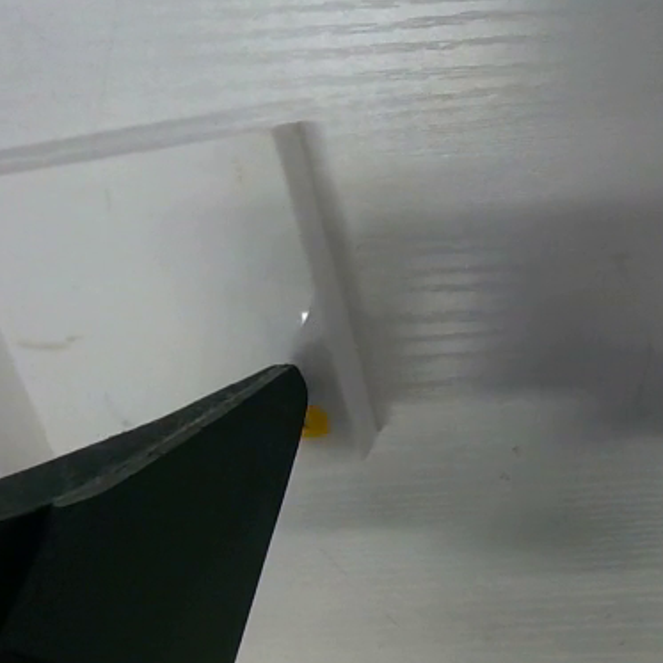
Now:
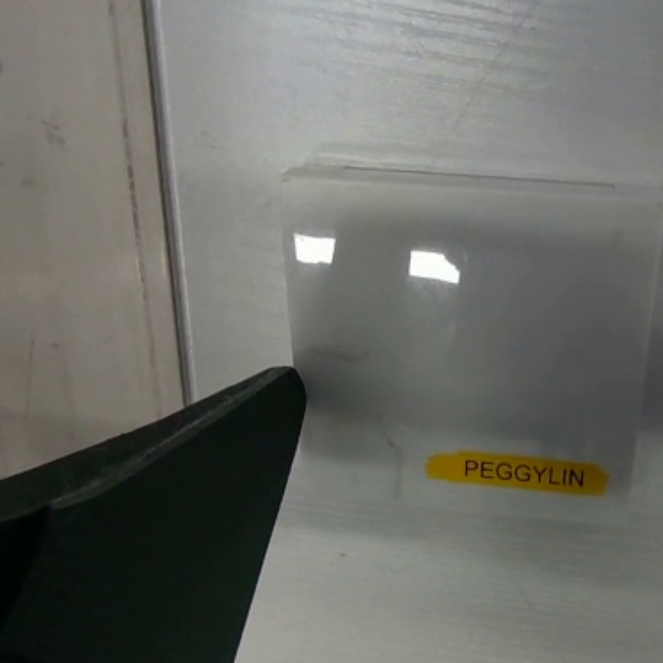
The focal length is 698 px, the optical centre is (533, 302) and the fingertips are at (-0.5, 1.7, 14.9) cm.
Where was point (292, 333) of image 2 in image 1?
[1, 331]
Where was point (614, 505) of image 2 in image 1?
[345, 447]
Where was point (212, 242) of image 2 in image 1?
out of view
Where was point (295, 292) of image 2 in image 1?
out of view
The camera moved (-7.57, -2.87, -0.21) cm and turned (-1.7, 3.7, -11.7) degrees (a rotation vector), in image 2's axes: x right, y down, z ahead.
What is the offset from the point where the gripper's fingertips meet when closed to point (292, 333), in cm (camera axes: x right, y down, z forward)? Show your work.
Same point in image 1: (1, 331)
Lens distortion: small
With the camera's turn undone = (1, 331) rotated by (1.7, -3.7, 11.7) degrees = (-67, 192)
Parallax in x = -67 − 292 = -359 px
Pixels from centre = -67 − 533 = -600 px
Depth = (focal length × move right − pixels from centre × move ahead) / parallax = (698 × (-7.57) − (-600) × (-0.21)) / (-359) = (-5283.86 − 126) / (-359) = -5409.86 / (-359) = 15.1 cm
Right of the camera = (x − centre x) × depth / focal length = (292 − 533) × 15.1 / 698 = -5.2 cm
Down from the camera = (y − centre y) × depth / focal length = (333 − 302) × 15.1 / 698 = 0.7 cm
From the fingertips = (right, down, depth) − fingertips = (-5.2, 0.7, 15.1) − (-0.5, 1.7, 14.9) = (-4.7, -1.0, 0.2) cm
Between the fingers? maybe
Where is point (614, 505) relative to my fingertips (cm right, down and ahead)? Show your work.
Same point in image 1: (345, 447)
Lens distortion: small
With the camera's turn undone = (345, 447) rotated by (1.7, -3.7, 11.7) degrees = (273, 382)
Parallax in x = 273 − 614 = -341 px
Pixels from centre = 273 − 533 = -260 px
Depth = (focal length × move right − pixels from centre × move ahead) / parallax = (698 × (-7.57) − (-260) × (-0.21)) / (-341) = (-5283.86 − 54.6) / (-341) = -5338.46 / (-341) = 15.7 cm
Right of the camera = (x − centre x) × depth / focal length = (614 − 533) × 15.7 / 698 = 1.8 cm
Down from the camera = (y − centre y) × depth / focal length = (505 − 302) × 15.7 / 698 = 4.6 cm
From the fingertips = (right, down, depth) − fingertips = (1.8, 4.6, 15.7) − (-0.5, 1.7, 14.9) = (2.3, 2.9, 0.8) cm
Between the fingers? no
